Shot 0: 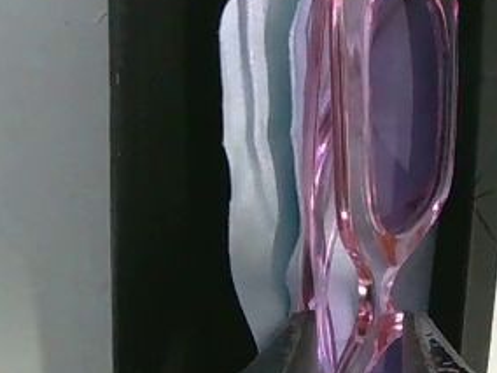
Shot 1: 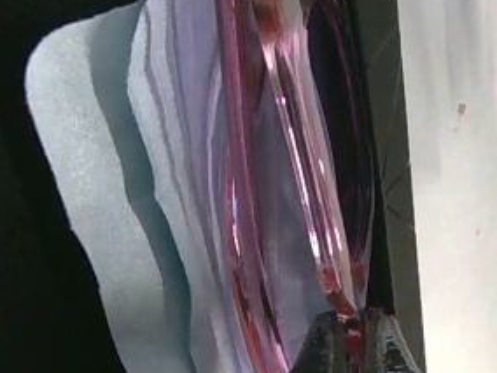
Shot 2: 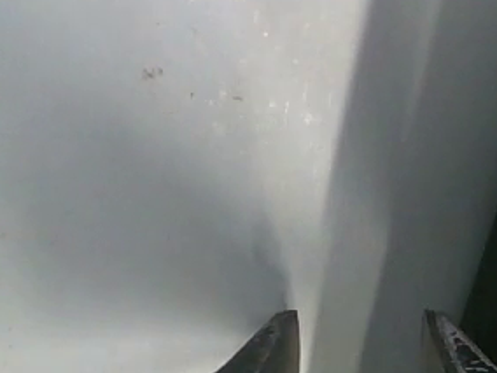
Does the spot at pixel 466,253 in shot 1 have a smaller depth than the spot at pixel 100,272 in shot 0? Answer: Nope
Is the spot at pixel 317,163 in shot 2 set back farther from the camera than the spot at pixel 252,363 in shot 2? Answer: Yep
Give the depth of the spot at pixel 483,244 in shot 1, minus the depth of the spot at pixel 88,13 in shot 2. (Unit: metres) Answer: 0.122
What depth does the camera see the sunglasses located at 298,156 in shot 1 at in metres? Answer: 0.126
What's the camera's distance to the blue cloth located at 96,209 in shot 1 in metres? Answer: 0.116
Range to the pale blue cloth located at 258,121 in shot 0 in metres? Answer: 0.130
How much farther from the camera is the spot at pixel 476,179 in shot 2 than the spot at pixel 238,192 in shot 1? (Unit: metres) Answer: 0.025
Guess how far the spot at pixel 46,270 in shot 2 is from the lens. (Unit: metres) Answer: 0.125
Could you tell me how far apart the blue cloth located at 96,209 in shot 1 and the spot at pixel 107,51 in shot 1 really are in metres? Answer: 0.025
